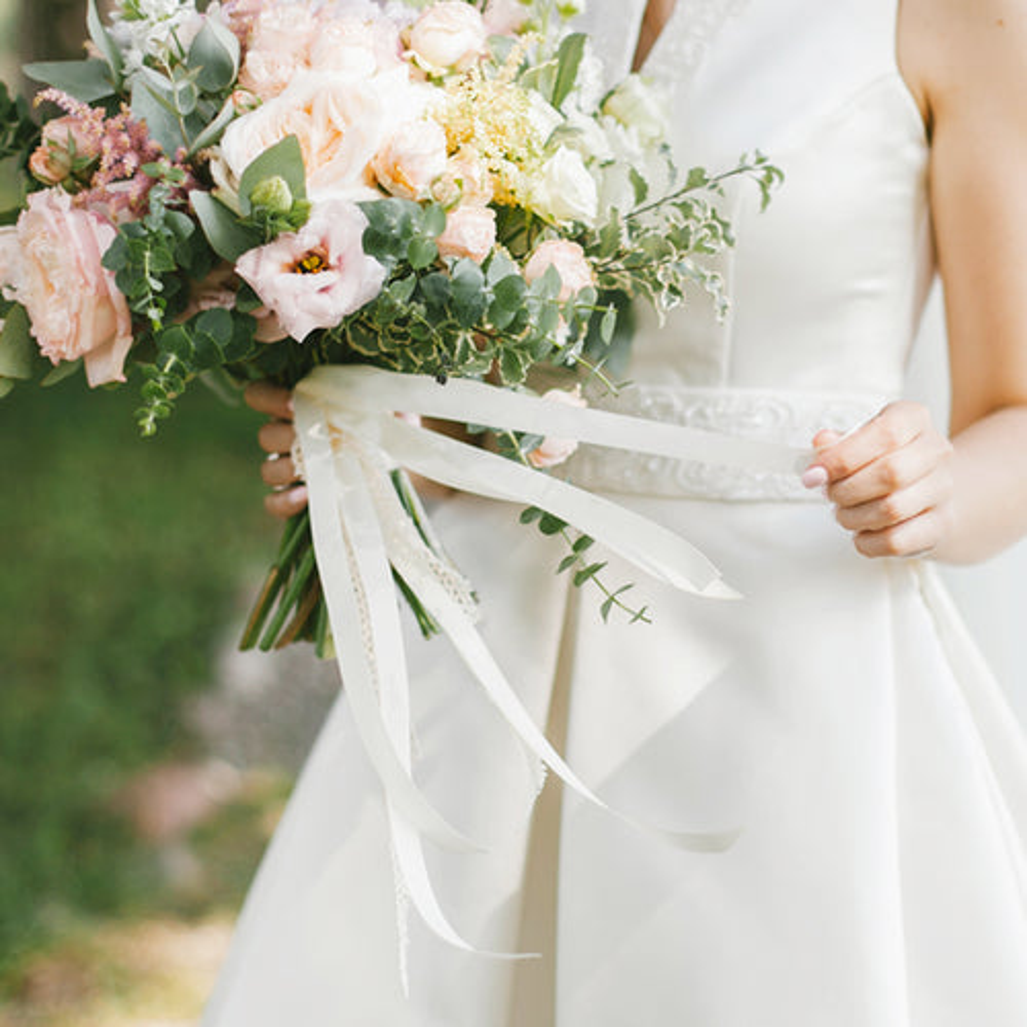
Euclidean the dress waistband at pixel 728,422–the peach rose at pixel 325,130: 33.2 centimetres
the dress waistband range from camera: 121.9 centimetres
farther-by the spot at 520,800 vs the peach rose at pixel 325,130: 20.5 centimetres
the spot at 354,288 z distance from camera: 102.5 centimetres
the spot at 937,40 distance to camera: 117.5 centimetres
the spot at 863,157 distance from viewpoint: 119.7 centimetres
